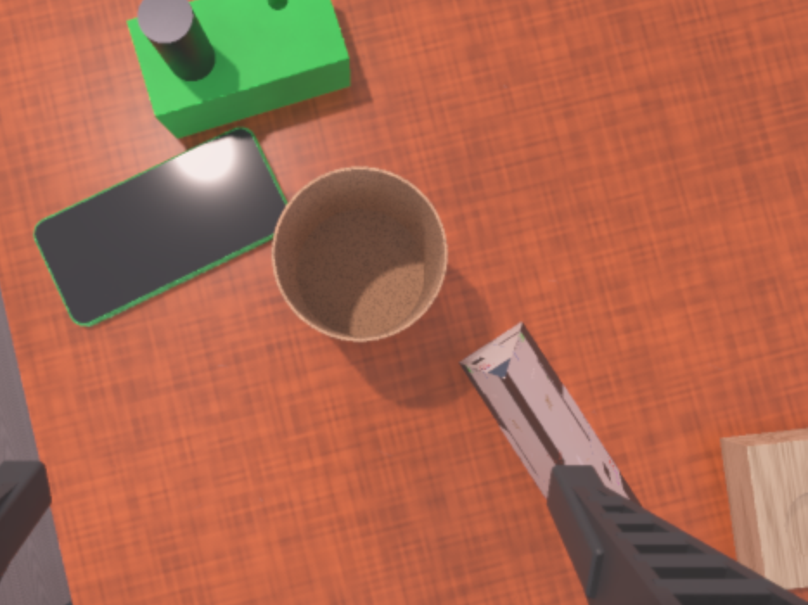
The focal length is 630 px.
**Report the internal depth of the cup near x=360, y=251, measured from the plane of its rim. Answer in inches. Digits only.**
4.1

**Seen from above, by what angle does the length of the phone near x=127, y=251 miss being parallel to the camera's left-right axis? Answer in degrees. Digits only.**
26

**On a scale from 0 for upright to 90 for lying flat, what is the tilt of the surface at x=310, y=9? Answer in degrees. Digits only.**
90

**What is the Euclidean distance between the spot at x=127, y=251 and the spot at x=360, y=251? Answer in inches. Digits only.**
6.0

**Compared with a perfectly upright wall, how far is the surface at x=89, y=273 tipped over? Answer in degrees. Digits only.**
90

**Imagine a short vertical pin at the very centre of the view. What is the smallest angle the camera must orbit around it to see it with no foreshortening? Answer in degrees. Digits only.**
86

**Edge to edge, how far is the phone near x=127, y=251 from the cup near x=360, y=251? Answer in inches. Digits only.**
0.4

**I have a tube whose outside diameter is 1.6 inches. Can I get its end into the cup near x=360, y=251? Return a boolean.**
True

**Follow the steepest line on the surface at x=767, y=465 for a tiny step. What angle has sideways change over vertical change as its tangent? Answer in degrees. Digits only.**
90

